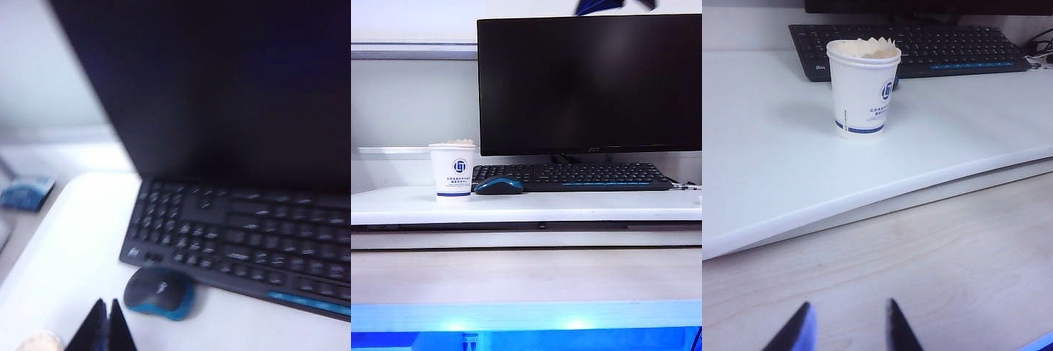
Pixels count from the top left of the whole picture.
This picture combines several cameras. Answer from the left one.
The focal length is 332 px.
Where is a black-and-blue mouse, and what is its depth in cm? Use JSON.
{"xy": [159, 292], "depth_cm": 40.6}
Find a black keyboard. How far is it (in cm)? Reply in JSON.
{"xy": [255, 234], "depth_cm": 40.1}
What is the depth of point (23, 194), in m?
0.763
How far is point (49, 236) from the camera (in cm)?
59.7
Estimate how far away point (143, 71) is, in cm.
32.4
